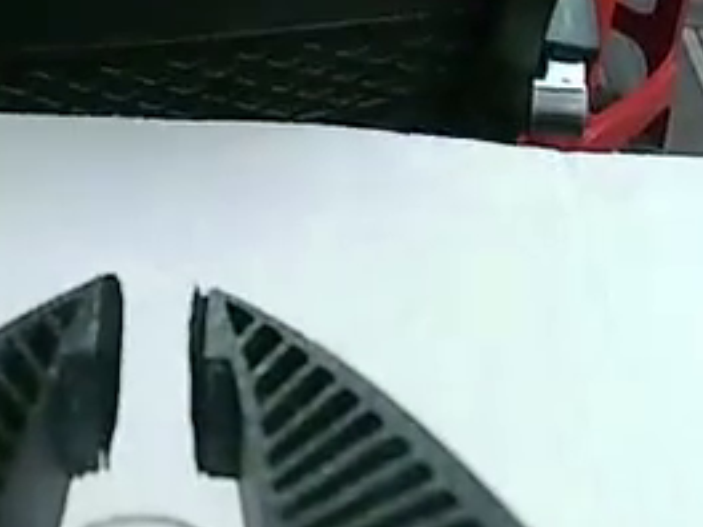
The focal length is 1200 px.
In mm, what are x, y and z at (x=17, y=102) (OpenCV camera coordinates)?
(-163, -79, 571)

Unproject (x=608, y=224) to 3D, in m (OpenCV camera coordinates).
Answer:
(0.082, -0.013, 0.403)

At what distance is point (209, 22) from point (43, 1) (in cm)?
7.7

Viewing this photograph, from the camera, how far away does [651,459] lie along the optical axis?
33.5 cm

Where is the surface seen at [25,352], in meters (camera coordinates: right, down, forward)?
(-0.033, 0.009, 0.121)

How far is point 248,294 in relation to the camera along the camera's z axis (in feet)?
1.19

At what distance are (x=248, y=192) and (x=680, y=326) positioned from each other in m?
0.14

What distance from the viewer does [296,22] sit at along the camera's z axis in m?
0.55

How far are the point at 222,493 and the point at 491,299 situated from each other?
10.8 cm

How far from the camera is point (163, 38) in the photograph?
551 mm

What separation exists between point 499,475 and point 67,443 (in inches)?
8.48

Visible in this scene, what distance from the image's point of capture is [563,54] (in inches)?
24.26

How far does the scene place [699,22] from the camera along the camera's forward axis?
1905mm

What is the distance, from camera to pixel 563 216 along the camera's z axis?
0.40 meters

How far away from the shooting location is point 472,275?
0.38 metres

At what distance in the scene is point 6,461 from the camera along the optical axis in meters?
0.11

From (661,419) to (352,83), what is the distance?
279 mm
